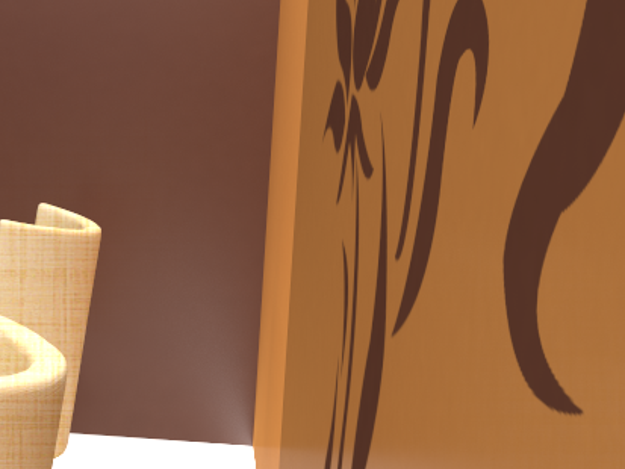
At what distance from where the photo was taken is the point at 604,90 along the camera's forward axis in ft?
2.72

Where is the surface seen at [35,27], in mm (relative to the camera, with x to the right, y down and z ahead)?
(-1024, -765, 4874)

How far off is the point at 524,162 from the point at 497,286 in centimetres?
12

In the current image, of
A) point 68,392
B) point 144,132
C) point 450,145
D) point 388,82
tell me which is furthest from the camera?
point 144,132

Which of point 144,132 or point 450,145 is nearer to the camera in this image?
point 450,145

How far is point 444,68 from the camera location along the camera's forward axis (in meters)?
1.38

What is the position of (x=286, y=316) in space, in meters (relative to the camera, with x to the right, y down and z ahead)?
(-0.07, 0.22, 3.58)

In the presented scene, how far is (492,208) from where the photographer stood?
1.12m

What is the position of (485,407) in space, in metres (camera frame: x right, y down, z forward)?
(0.14, 0.14, 1.12)

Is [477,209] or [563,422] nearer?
[563,422]

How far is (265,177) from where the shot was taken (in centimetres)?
500

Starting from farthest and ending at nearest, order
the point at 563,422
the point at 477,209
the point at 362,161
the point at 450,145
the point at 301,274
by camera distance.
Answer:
the point at 301,274
the point at 362,161
the point at 450,145
the point at 477,209
the point at 563,422

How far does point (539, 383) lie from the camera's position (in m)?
0.95

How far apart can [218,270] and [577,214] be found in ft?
13.7

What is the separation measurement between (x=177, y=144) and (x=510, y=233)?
156 inches

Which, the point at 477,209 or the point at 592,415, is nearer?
the point at 592,415

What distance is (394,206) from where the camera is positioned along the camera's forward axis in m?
1.69

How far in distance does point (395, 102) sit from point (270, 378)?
8.37 feet

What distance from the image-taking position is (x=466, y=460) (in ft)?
3.86

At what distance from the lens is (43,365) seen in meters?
1.69

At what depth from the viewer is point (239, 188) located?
499 centimetres

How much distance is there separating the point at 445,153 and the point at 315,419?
4.34 feet

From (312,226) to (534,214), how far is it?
6.35ft
